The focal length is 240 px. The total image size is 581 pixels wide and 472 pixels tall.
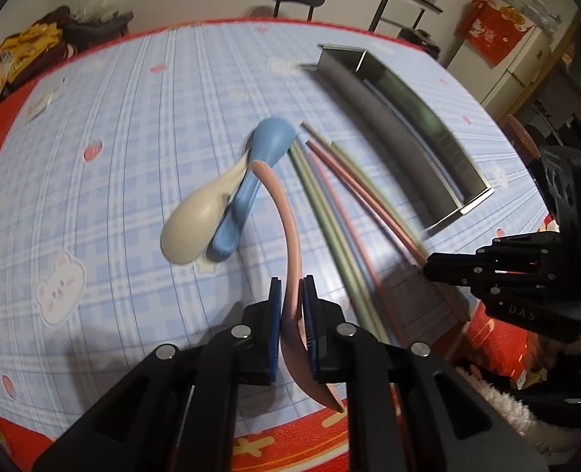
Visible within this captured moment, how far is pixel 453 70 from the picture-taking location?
48.87 inches

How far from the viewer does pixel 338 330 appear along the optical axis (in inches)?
3.17

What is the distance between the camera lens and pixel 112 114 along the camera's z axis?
0.642 ft

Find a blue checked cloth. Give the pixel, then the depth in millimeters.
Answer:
[114,151], 179 millimeters

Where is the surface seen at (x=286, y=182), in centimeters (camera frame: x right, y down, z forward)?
(-0.3, -4.5, 20.0)

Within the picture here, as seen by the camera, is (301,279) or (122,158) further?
(122,158)

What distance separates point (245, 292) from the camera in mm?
160

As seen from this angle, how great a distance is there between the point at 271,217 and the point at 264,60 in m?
0.260

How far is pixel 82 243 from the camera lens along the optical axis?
142mm

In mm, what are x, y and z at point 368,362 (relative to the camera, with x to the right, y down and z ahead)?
(24, 39, 64)

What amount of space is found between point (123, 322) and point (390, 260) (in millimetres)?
213

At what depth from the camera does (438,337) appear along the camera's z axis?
0.562 ft

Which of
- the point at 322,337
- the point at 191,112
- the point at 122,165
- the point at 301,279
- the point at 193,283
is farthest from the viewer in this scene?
the point at 191,112

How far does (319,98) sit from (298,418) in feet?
1.057

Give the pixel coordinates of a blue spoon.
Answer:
(250, 178)

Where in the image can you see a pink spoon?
(286, 225)

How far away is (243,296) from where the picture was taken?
0.519ft

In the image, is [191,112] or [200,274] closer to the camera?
[200,274]

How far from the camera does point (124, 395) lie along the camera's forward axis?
0.046 m

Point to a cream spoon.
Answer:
(196,225)

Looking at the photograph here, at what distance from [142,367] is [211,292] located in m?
0.097
